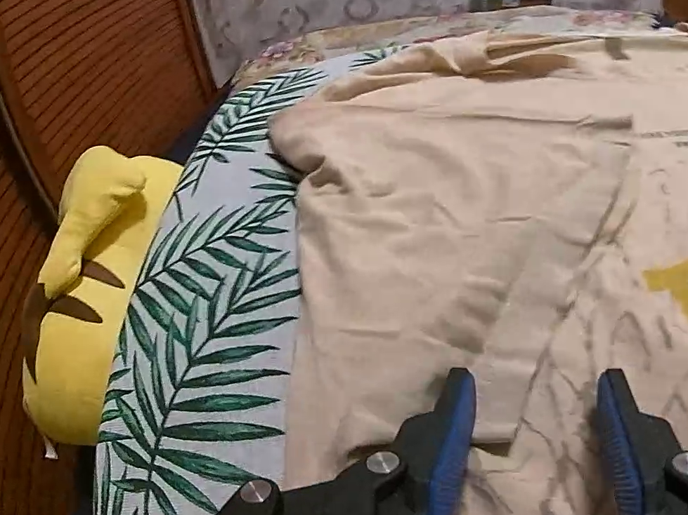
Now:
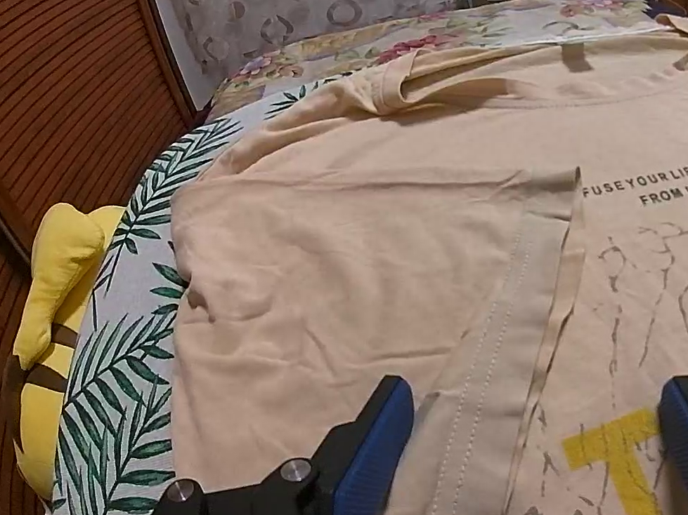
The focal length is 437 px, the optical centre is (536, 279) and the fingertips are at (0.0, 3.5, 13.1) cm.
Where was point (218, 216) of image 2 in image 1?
[331, 129]
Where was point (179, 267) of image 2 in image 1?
[295, 162]
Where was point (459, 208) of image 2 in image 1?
[547, 135]
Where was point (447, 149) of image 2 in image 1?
[527, 99]
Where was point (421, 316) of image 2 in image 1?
[528, 197]
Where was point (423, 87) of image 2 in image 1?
[501, 56]
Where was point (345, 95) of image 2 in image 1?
[434, 55]
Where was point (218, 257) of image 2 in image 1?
[342, 152]
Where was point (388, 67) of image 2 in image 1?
[465, 39]
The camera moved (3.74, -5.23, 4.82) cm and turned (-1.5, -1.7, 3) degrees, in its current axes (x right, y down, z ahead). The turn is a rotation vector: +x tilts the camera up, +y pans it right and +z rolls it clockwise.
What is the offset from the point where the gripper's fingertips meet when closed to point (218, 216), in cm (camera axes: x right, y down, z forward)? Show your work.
In image 1: (331, 129)
Lens distortion: too large to triangulate
Estimated depth ≈ 16.0 cm
Right of the camera ≈ -14.6 cm
Down from the camera ≈ -2.9 cm
From the fingertips = (right, down, depth) - fingertips = (-14.6, -2.9, 16.0) - (0.0, 3.5, 13.1) = (-14.6, -6.4, 2.9) cm
Is that point where the fingertips would close? no
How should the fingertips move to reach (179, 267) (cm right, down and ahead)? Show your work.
In image 1: (295, 162)
Lens distortion: too large to triangulate
Estimated depth ≈ 14.1 cm
Right of the camera ≈ -15.4 cm
Down from the camera ≈ -0.5 cm
From the fingertips = (right, down, depth) - fingertips = (-15.4, -0.5, 14.1) - (0.0, 3.5, 13.1) = (-15.4, -4.0, 1.0) cm
Is that point where the fingertips would close? no
